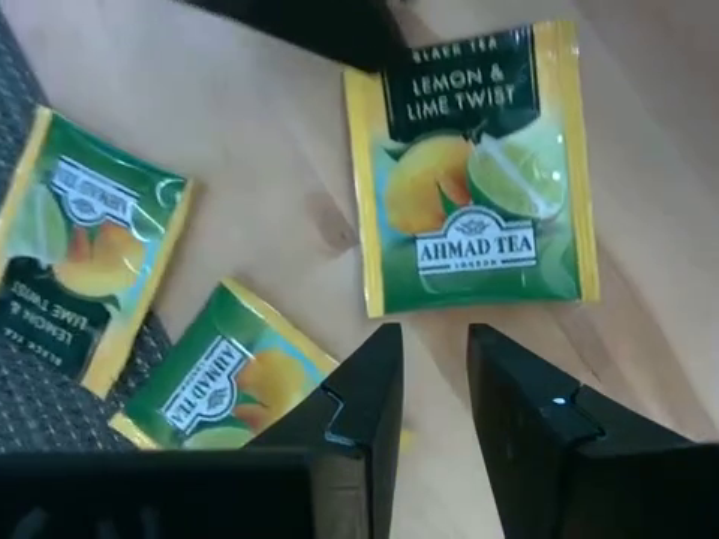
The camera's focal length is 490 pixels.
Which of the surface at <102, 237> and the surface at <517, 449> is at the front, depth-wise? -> surface at <517, 449>
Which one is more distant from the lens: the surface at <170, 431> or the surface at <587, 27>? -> surface at <170, 431>
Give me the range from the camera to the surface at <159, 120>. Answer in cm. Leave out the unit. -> 16.2
